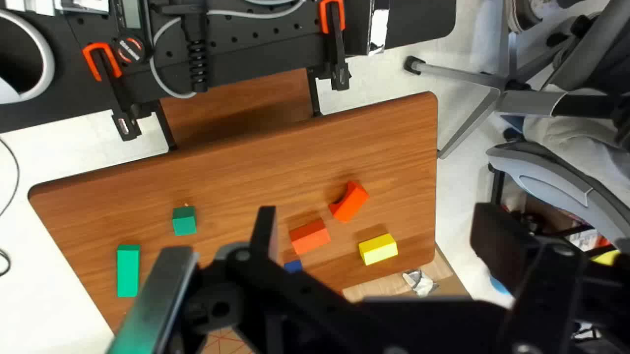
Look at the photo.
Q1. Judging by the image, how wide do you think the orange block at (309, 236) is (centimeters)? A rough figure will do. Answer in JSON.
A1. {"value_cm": 4}

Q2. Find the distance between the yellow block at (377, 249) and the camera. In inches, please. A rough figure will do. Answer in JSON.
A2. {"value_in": 25}

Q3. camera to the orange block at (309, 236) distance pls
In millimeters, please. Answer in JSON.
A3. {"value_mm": 586}

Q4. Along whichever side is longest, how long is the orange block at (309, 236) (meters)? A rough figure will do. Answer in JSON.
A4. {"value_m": 0.06}

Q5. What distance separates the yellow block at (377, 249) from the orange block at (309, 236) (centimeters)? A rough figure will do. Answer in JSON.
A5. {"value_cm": 13}

